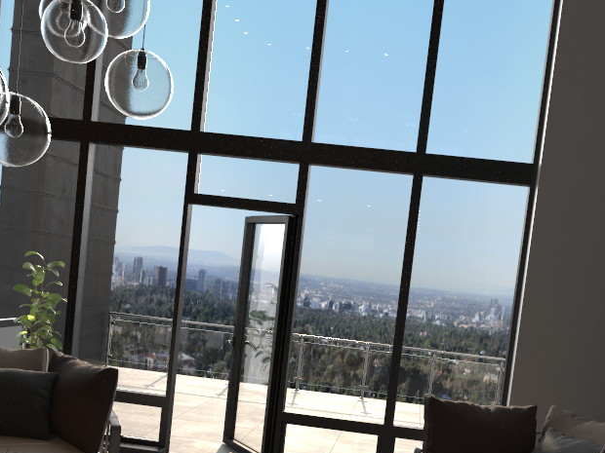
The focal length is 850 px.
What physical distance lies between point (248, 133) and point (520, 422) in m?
3.06

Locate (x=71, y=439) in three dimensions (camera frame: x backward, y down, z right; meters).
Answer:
(-4.78, 1.21, -1.32)

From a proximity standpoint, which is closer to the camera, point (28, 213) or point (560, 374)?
point (560, 374)

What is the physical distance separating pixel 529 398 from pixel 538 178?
159 cm

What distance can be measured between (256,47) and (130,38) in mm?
986

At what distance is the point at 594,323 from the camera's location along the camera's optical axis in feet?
19.8

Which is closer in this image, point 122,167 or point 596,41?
point 596,41

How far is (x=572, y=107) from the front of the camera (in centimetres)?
616

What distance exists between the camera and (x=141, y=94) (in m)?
3.06

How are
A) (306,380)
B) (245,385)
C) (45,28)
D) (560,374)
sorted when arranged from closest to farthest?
(45,28) → (560,374) → (306,380) → (245,385)

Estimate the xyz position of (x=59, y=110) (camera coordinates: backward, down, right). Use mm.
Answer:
(-6949, -887, -1900)

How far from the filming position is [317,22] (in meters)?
6.61

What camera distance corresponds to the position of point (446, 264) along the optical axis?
6.46 meters

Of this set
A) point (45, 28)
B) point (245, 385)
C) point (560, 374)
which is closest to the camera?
point (45, 28)

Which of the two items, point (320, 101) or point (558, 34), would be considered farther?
point (320, 101)

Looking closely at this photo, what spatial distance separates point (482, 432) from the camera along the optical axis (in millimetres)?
4951

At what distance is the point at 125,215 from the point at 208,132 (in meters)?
0.92

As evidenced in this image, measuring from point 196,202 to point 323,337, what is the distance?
4.65 ft

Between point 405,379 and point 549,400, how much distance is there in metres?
1.09

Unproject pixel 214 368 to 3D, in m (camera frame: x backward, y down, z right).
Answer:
(-11.31, 1.90, -1.18)

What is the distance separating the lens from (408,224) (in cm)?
642

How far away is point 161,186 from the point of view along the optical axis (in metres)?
6.80

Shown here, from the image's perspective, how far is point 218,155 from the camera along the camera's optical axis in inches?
264
